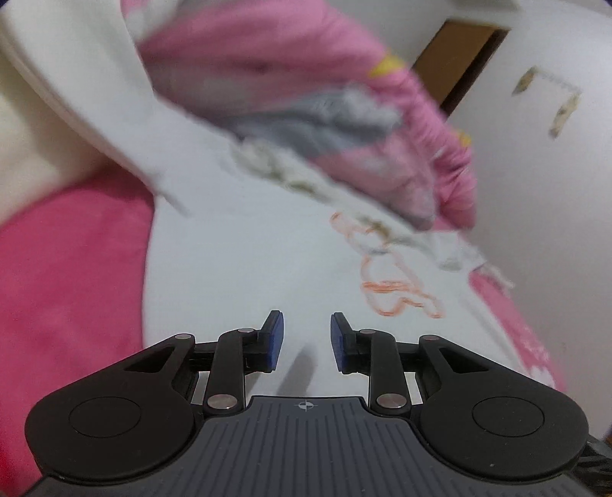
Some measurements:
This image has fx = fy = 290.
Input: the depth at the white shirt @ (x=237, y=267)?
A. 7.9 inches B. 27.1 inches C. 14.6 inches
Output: A.
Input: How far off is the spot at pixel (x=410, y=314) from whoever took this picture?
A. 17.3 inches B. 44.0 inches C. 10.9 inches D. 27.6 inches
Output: C.
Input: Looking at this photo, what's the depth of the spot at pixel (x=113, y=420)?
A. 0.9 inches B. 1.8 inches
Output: B.
